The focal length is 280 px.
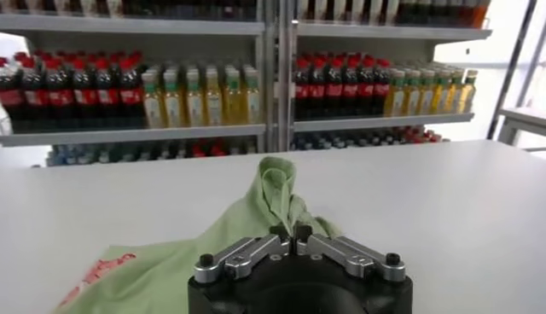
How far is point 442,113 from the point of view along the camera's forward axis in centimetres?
127.7

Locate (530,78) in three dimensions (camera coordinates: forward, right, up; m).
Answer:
(2.033, 1.865, 0.596)

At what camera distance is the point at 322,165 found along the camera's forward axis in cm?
58.8

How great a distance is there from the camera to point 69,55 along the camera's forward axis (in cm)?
103.6

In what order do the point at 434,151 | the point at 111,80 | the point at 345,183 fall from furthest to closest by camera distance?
the point at 111,80 > the point at 434,151 > the point at 345,183

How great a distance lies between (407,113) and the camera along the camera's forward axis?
1.242 m

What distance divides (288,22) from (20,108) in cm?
92.6

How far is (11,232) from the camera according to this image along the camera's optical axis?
37.0cm

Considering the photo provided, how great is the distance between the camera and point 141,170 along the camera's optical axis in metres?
0.550

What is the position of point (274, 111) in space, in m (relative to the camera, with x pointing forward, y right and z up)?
(1.016, -0.005, 0.174)

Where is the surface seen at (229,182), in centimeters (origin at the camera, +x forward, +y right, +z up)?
(51.6, -8.6, -4.1)

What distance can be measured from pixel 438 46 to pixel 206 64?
1255mm

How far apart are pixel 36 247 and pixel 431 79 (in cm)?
137.5

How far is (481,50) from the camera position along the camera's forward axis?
73.13 inches

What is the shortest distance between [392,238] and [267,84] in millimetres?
775

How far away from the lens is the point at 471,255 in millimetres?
353

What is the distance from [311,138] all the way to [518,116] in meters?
0.825

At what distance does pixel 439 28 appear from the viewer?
1144mm

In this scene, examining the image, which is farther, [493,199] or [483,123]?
[483,123]

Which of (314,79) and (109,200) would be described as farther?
(314,79)

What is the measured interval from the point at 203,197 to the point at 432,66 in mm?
1321

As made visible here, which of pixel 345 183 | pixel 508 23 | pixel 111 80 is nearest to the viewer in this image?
pixel 345 183

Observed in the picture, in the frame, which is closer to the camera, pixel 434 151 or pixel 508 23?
pixel 434 151
